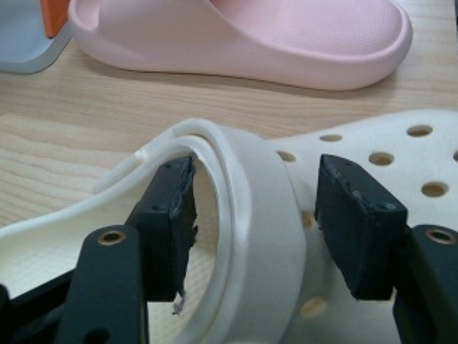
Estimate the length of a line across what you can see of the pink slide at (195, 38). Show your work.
Physical span ≈ 24.5 cm
Opposite edges: (75, 38), (411, 38)
Apparent span = 411 - 75 = 336 px
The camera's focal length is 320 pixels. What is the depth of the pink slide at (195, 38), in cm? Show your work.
Depth = focal length · physical span / apparent span = 320 · 24.5 / 336 = 23.3 cm
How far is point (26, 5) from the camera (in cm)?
31.7
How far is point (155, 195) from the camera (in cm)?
8.0
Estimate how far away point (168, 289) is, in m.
0.077
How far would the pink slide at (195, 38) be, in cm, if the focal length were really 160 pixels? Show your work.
Depth = focal length · physical span / apparent span = 160 · 24.5 / 336 = 11.7 cm
